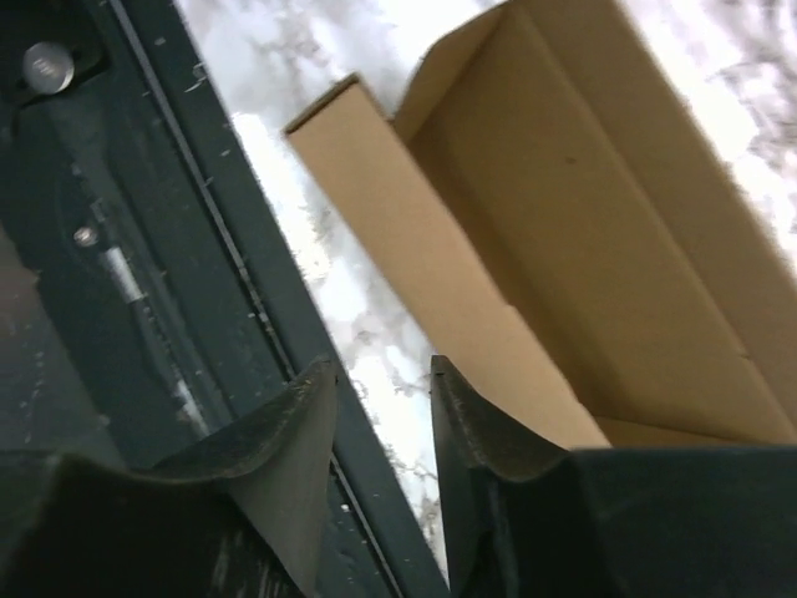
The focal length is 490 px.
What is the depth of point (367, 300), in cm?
30.0
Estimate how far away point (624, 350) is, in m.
0.218
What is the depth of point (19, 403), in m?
0.320
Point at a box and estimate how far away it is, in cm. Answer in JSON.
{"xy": [546, 208], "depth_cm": 20.7}
